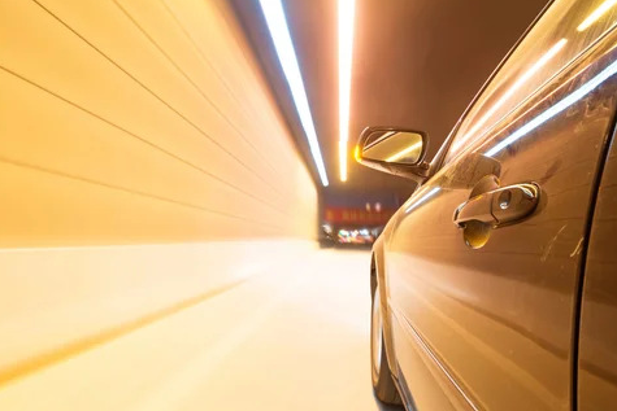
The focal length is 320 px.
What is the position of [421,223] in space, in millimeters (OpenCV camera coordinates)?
(385, 62, 1099)

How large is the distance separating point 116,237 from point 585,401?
2.17m

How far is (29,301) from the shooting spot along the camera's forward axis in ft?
4.35

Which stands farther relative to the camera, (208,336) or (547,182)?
(208,336)

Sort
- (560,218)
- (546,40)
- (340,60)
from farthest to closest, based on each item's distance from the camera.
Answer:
(340,60)
(546,40)
(560,218)

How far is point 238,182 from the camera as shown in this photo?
170 inches

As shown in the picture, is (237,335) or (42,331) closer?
(42,331)

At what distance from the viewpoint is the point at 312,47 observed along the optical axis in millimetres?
4728

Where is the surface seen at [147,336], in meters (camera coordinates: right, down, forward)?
(-1.01, 0.82, 2.06)

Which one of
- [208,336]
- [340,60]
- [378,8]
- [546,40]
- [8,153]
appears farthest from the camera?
[340,60]

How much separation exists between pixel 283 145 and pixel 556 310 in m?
7.25

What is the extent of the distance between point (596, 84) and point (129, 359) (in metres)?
2.21

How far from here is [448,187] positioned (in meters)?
0.88

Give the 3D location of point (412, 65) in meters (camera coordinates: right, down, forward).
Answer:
(1.71, -2.31, 5.31)

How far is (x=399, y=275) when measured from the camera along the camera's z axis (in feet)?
4.37

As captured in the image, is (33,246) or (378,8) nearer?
(33,246)

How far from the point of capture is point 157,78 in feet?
7.86

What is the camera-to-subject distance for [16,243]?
134cm

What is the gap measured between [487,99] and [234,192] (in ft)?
11.4

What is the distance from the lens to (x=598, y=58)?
0.44 meters

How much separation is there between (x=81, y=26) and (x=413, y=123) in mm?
7531

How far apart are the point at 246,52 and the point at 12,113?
3677 millimetres

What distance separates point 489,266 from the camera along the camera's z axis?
56cm
